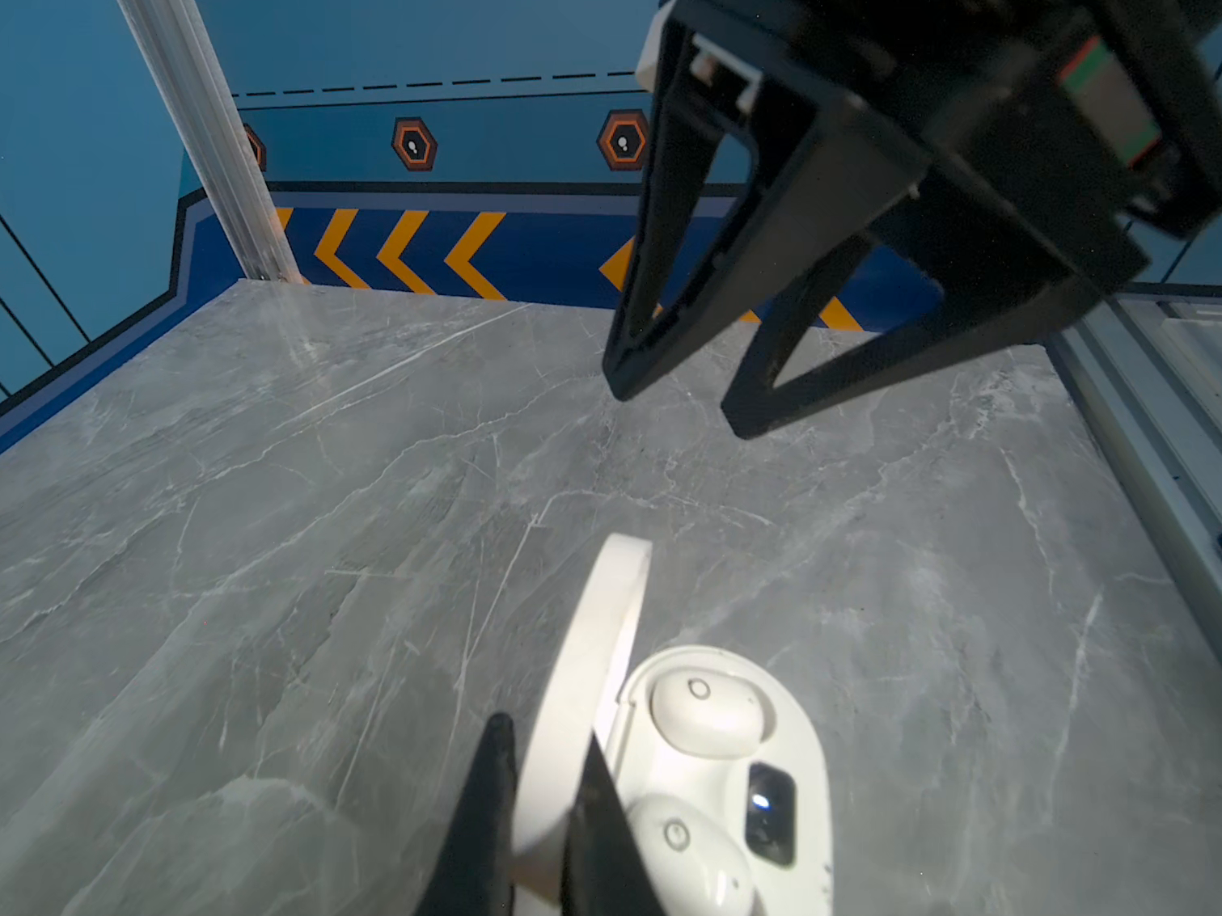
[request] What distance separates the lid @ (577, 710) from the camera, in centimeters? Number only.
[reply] 7.8
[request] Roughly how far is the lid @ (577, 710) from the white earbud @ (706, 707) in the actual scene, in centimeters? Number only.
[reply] 4.2
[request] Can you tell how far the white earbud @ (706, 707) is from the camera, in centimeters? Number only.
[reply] 10.6
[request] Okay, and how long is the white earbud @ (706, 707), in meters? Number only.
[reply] 0.022
